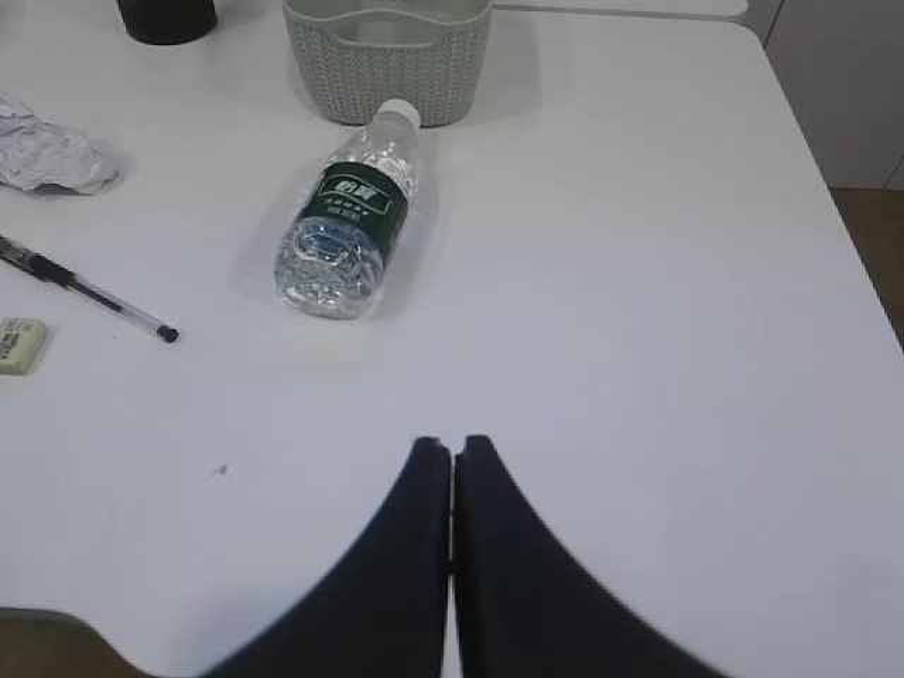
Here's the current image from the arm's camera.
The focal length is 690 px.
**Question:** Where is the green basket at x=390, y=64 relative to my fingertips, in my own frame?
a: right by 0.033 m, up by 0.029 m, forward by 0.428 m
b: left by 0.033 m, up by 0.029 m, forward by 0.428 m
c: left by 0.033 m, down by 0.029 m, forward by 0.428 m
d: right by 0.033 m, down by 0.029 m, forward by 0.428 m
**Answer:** b

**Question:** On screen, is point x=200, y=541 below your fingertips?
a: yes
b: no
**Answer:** a

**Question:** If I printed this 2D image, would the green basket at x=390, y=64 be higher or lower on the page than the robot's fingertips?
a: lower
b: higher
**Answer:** b

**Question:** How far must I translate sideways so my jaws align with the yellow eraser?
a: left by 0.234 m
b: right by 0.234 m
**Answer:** a

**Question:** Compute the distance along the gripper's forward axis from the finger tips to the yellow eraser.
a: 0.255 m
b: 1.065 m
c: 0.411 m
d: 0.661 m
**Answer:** a

